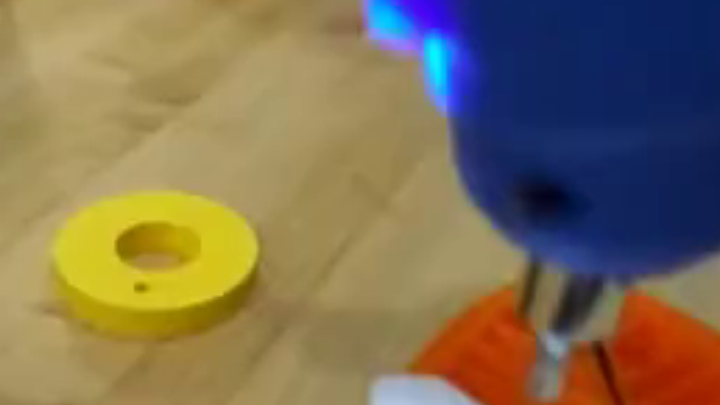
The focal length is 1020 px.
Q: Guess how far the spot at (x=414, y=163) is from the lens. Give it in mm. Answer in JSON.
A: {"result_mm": 552}
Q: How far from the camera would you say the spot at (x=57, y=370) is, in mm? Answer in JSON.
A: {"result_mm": 394}
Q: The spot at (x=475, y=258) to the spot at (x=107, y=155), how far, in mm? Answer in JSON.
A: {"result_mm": 200}
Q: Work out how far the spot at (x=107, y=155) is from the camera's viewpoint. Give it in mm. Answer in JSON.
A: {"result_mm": 531}
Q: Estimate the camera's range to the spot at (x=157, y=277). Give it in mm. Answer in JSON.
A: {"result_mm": 425}
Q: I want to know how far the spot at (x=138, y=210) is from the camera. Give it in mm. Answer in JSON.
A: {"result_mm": 463}
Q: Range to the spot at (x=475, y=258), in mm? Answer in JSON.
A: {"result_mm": 482}
